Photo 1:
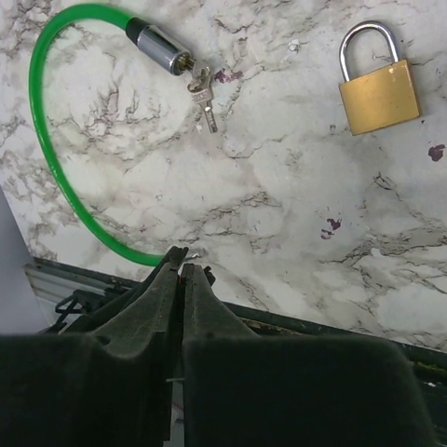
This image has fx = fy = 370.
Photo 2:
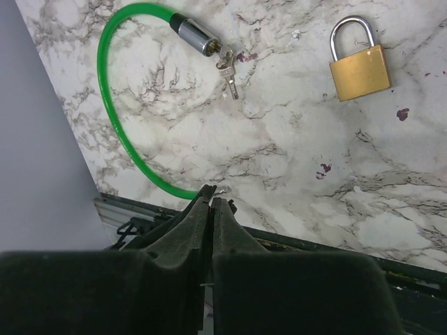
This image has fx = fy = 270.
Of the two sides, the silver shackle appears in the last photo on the right.
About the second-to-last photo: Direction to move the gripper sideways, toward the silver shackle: right.
